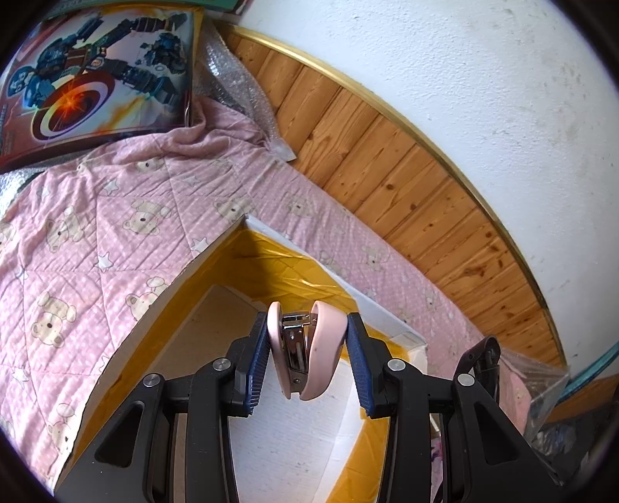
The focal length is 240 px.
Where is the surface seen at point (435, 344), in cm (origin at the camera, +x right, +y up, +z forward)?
(25.6, -18.7, 41.3)

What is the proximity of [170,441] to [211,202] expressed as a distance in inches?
12.84

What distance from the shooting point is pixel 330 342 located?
107mm

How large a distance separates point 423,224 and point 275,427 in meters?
0.465

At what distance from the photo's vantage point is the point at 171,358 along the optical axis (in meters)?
0.190

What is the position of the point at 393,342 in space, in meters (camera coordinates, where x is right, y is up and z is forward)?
(0.088, -0.095, 0.228)

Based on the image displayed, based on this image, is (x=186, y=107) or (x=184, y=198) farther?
(x=186, y=107)

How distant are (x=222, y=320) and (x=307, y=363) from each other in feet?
0.534

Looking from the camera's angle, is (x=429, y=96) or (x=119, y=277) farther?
(x=429, y=96)

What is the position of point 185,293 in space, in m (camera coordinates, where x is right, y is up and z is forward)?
(-0.097, -0.033, 0.168)

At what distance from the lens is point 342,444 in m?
0.214

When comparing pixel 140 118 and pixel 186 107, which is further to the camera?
pixel 186 107

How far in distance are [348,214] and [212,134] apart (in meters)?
0.328

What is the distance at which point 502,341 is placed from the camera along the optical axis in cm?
54.4

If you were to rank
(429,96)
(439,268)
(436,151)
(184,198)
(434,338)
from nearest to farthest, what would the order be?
(184,198) < (429,96) < (436,151) < (434,338) < (439,268)

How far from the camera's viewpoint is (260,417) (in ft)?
0.655

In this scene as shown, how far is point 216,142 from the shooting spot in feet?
1.284

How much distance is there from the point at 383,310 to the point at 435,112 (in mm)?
380

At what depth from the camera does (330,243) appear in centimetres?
42.1

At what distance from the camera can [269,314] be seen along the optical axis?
112 mm

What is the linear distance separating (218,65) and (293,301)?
0.467 metres

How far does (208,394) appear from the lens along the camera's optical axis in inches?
2.35

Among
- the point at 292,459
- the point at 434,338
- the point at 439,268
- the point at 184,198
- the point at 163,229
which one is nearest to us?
the point at 292,459
